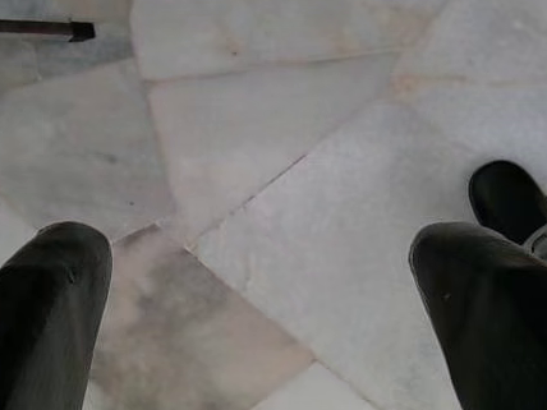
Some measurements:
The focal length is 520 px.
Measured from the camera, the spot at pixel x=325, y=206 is 65 cm away.
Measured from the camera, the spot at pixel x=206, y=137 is 67 cm away.
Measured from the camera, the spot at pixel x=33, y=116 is 73 cm away.
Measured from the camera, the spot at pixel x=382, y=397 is 65 cm away.
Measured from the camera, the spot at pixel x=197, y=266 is 69 cm away.
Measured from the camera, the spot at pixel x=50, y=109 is 72 cm away.
